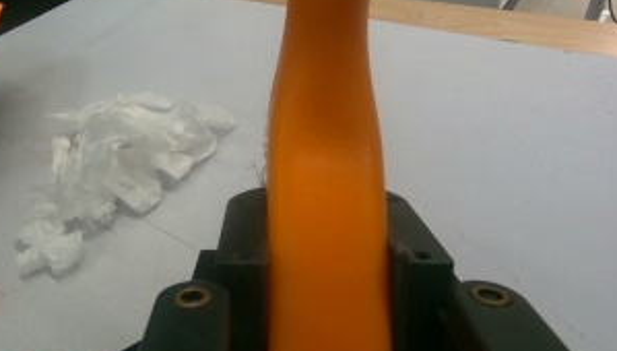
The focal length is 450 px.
Input: What depth does the camera see the spot at pixel 424,246 at?
Output: about 8.2 centimeters
Input: Where along the depth axis is the spot at pixel 572,56, counting from the camera?
Output: about 36.4 centimeters
Input: The spot at pixel 339,157 — depth?
Output: about 9.0 centimeters
Input: I need to know which is nearer the camera, the spot at pixel 174,93 or the spot at pixel 195,190.
Output: the spot at pixel 195,190
Input: distance from the spot at pixel 424,246 to the spot at pixel 545,83?
Output: about 31.1 centimeters
